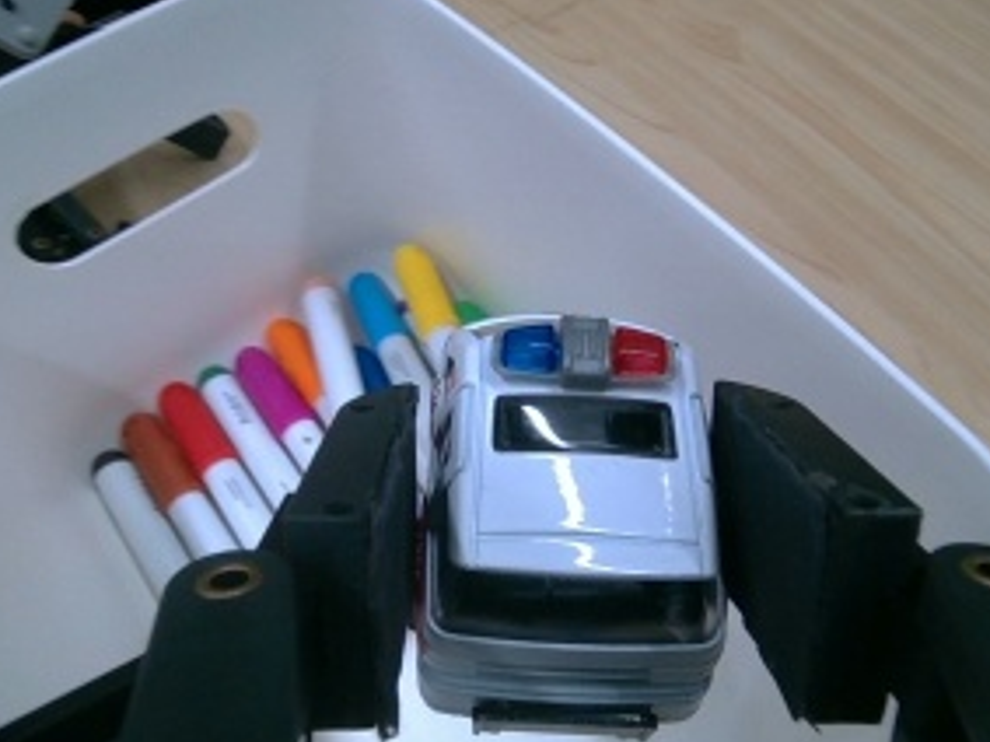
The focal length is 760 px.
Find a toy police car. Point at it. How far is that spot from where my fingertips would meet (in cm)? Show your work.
Where the fingertips would meet: at (558, 433), depth: about 11.2 cm
Toy police car: at (568, 610), depth: about 8.6 cm
Ahead = object depth - fingertip depth = 8.6 - 11.2 = -2.6 cm
Right of the fingertips: about -0.1 cm
Down from the fingertips: about 1.9 cm
Distance = sqrt(ahead^2 + right^2 + down^2) = sqrt((-2.6)^2 + (-0.1)^2 + 1.9^2) = 3.2 cm
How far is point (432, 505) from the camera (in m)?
0.092
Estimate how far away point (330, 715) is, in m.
0.077
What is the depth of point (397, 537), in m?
0.083
